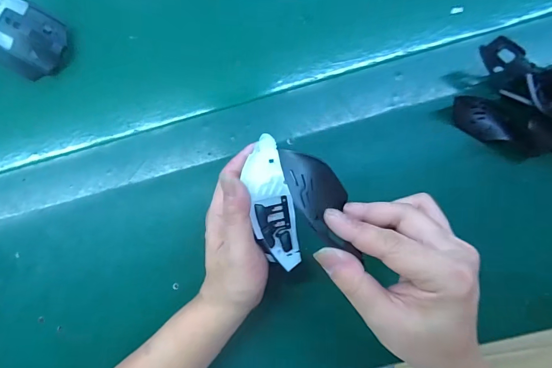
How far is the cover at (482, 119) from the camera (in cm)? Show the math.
Endpoints: (451, 115), (513, 136)
Physical span: about 6.4 cm
Apparent span = sqrt((513 - 451)^2 + (136 - 115)^2) = 65 px
Focal length: about 340 px
Distance from the camera = focal length * physical span / apparent span = 340 * 6.4 / 65 = 33.5 cm
